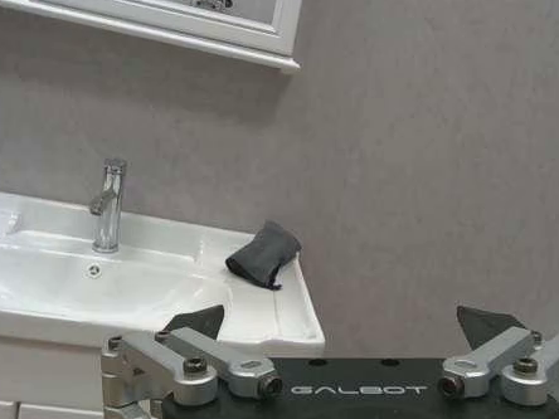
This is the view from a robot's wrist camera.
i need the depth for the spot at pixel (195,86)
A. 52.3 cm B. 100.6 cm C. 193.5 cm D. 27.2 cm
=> B
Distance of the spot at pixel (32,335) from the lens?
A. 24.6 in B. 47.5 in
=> A
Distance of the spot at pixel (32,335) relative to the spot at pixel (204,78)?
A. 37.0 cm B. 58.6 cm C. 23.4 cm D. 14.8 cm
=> B
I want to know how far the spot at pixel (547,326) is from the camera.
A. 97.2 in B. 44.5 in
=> B
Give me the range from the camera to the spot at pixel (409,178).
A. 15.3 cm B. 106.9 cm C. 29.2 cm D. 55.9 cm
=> B
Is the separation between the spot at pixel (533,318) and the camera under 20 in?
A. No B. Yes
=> A
